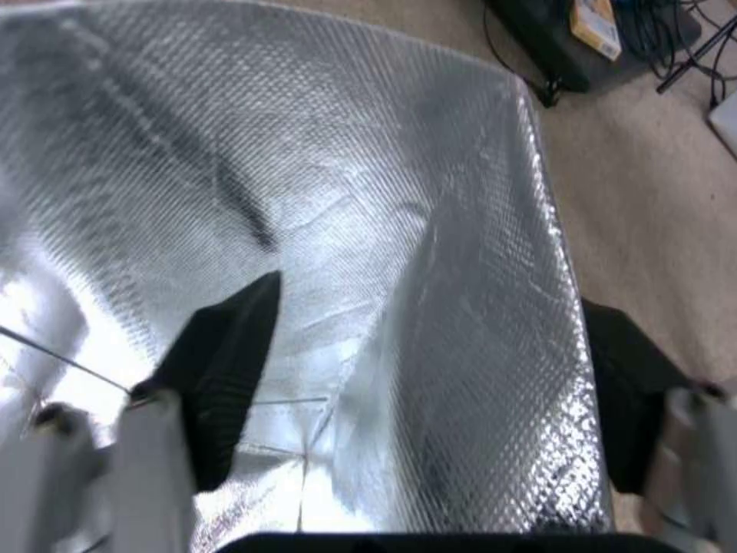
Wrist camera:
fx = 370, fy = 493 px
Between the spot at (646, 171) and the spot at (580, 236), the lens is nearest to the spot at (580, 236).
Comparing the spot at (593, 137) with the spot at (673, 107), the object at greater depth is the spot at (673, 107).
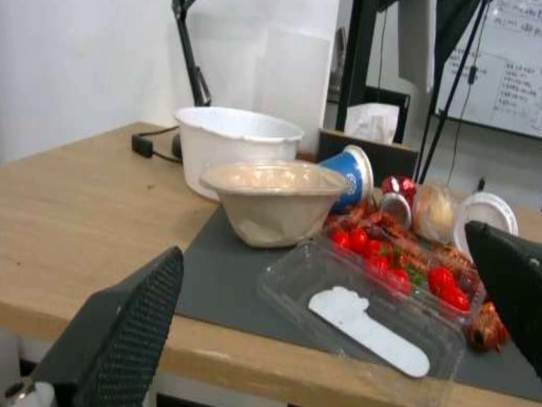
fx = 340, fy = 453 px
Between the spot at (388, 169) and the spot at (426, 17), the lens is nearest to the spot at (388, 169).
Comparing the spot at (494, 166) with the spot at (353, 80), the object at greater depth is the spot at (494, 166).
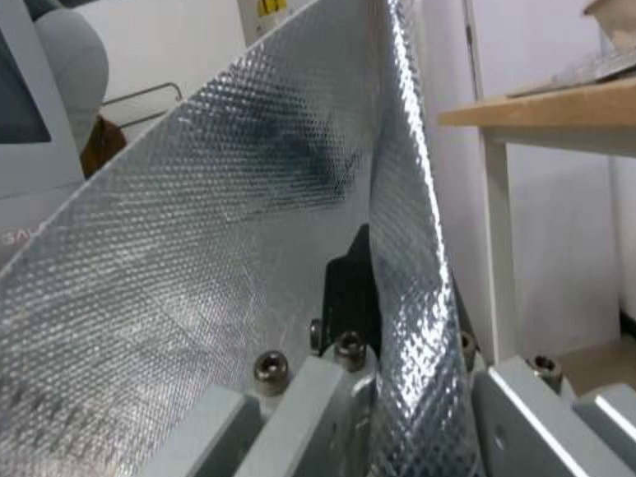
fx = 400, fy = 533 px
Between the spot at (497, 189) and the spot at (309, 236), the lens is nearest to the spot at (309, 236).
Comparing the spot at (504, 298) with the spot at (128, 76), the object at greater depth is the spot at (128, 76).
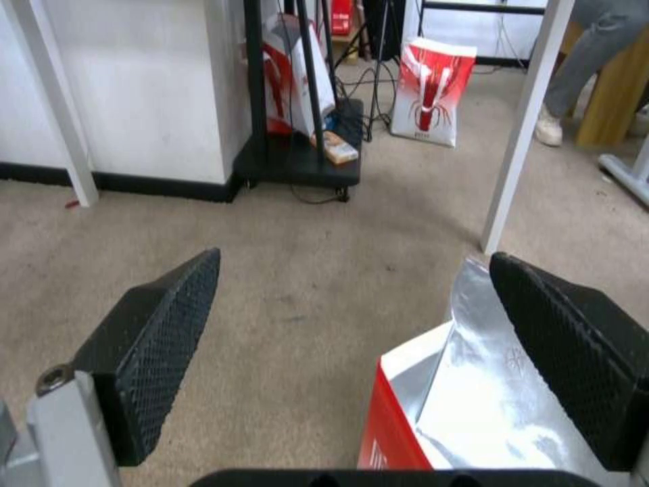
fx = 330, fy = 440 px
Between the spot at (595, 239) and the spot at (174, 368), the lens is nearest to the spot at (174, 368).
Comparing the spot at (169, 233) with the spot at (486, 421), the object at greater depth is the spot at (169, 233).
